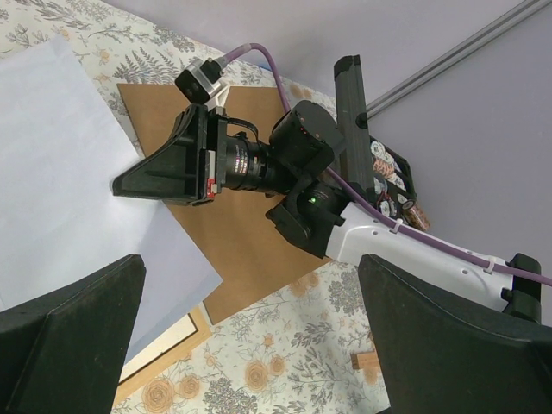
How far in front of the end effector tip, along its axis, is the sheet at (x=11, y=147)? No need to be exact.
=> ~0.19 m.
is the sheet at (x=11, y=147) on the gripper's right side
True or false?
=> False.
